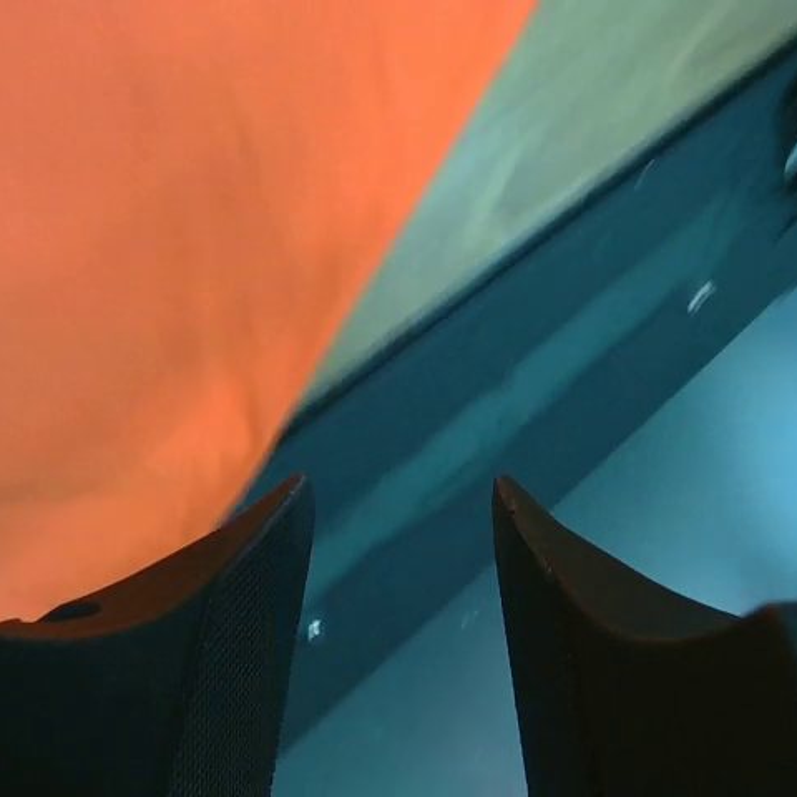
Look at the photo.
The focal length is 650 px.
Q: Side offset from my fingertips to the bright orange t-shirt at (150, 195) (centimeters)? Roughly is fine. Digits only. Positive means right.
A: -7
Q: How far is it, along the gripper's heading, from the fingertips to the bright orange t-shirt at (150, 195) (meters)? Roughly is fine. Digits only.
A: 0.08
